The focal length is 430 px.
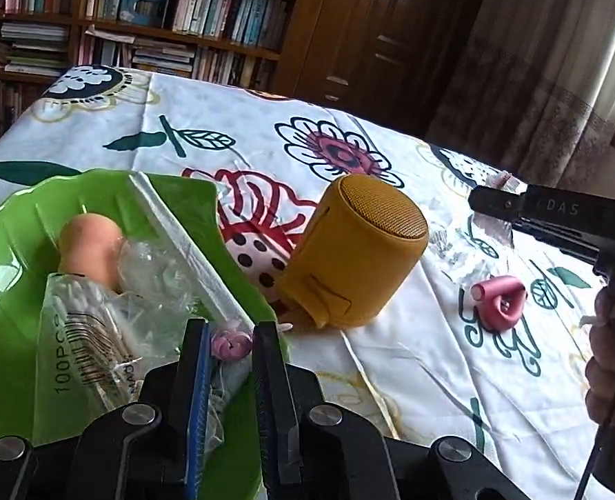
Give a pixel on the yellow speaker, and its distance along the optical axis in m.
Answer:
(355,261), 0.236 m

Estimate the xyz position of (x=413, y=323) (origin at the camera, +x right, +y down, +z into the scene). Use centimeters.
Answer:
(8.0, 5.5, 30.7)

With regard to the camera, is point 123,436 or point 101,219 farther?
point 101,219

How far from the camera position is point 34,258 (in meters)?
0.206

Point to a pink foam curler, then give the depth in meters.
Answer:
(499, 301), 0.348 meters

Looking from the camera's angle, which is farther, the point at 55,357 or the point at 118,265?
the point at 118,265

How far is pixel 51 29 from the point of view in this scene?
1.214 m

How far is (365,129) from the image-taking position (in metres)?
0.562

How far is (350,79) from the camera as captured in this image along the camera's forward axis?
5.955 feet

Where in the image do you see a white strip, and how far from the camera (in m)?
(178, 251), 0.210 m

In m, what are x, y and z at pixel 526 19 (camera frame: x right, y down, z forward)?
(0.928, -0.878, 1.358)

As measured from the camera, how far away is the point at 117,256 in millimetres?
208

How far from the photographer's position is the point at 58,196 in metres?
0.221

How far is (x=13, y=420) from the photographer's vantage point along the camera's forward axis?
0.479ft

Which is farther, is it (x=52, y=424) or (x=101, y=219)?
(x=101, y=219)

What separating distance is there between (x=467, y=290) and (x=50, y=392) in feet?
1.091

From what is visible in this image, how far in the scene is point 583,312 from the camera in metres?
0.427

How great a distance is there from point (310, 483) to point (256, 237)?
0.254 meters

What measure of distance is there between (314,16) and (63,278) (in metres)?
1.743

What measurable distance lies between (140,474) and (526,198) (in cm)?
22.7
